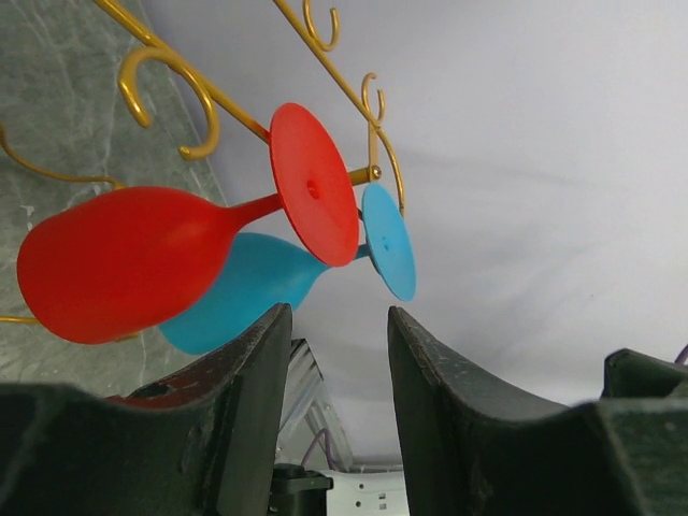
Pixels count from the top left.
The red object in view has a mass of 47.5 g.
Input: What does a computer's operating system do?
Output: It manages the computer's hardware and lets other programs run on it.
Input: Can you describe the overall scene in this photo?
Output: Two wine glasses, one red and one blue, hang from a gold metal rack with curled ends. Behind them are a grey-green marbled surface and a plain pale wall or backdrop. Dark gripper fingers reach in from the bottom of the view.
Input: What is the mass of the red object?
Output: The red object has a mass of 47.5 g.
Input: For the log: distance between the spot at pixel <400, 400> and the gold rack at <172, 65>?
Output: Close to 12.1 cm.
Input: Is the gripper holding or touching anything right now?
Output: The gripper doesn't appear to be holding anything, as the gap between its fingers looks empty.
